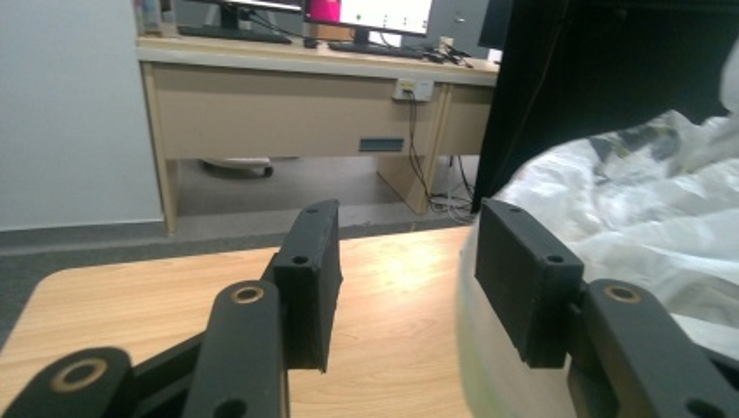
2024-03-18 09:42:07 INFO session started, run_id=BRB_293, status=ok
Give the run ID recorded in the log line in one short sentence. The run ID is BRB_293.
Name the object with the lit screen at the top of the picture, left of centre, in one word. Monitor
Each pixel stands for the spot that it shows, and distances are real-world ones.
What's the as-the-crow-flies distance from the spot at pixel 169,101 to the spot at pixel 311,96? Around 0.49 meters.
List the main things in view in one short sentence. A black gripper, a light wooden table, a white bin with a plastic liner, and a desk with monitors, keyboards and cables are in view.
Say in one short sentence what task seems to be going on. The open gripper is next to a lined white bin, perhaps to put something in it or handle it, but the exact task isn't clear.
